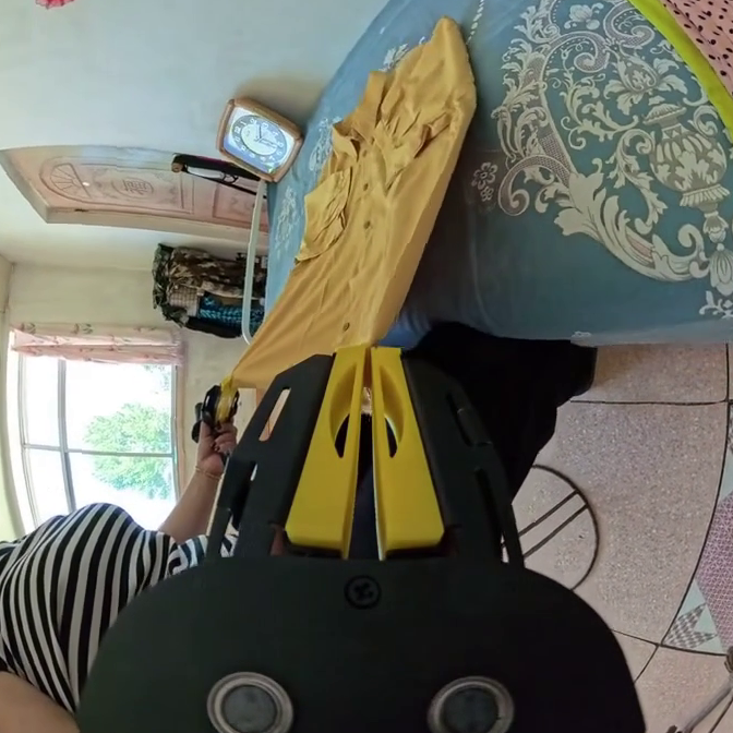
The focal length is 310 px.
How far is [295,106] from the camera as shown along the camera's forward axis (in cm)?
106.3

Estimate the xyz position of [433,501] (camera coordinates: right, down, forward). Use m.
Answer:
(0.016, 0.032, 0.068)

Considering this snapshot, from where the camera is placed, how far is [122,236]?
2180 mm

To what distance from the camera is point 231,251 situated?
2737mm

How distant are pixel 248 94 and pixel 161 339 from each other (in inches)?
117.16

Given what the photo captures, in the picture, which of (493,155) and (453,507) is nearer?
(453,507)

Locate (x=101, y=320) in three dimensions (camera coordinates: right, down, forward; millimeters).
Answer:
(-3109, -521, 2764)

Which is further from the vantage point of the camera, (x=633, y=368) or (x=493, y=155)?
(x=633, y=368)

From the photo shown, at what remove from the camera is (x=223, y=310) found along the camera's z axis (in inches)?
114.58

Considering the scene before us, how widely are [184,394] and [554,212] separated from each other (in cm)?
392.0

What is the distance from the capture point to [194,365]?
10.985 feet

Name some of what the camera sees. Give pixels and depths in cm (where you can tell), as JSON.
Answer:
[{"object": "yellow shirt", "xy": [377, 216]}, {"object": "blue patterned bed cover", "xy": [601, 151], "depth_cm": 21.1}]

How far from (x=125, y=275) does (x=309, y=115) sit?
10.311ft

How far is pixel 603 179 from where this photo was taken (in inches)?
8.53

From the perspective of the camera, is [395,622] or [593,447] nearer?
[395,622]

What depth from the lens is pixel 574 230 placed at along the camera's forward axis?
0.254 metres

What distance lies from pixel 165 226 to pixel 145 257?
0.860 meters

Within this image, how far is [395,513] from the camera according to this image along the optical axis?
0.214 feet
